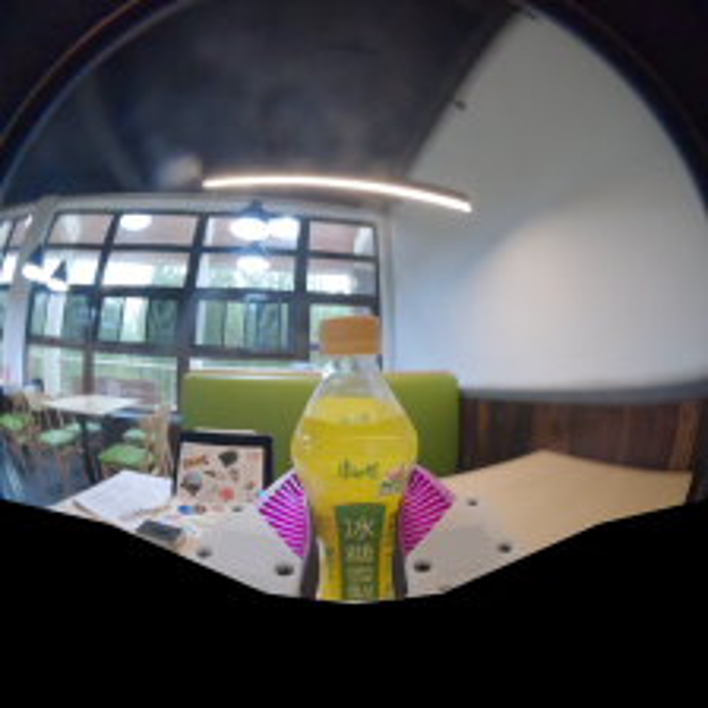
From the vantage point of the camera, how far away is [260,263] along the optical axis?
8.434ft

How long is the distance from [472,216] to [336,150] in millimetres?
1583

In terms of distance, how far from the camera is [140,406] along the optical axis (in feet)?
6.240

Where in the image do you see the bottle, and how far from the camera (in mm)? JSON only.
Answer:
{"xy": [355, 459], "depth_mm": 89}

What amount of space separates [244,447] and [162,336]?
2.322 meters

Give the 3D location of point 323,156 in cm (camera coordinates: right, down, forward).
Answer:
(-30.9, -190.7, 217.5)

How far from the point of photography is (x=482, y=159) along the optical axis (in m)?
1.233

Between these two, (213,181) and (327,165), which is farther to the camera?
(327,165)

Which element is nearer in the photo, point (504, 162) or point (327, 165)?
point (504, 162)

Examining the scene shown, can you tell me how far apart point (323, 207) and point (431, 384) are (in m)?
2.421

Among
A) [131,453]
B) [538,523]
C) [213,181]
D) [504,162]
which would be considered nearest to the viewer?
[538,523]

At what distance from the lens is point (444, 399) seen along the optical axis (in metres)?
1.261

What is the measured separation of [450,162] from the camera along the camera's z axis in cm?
155.7

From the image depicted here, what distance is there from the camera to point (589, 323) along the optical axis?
73.8cm

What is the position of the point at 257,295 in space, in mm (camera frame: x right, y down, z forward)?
(-976, -566, 2591)

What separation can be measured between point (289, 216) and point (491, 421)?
8.891ft

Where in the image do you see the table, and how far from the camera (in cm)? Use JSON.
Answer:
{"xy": [570, 491], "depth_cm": 39.1}

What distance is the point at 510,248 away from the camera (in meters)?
1.158

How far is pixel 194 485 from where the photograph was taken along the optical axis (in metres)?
0.485
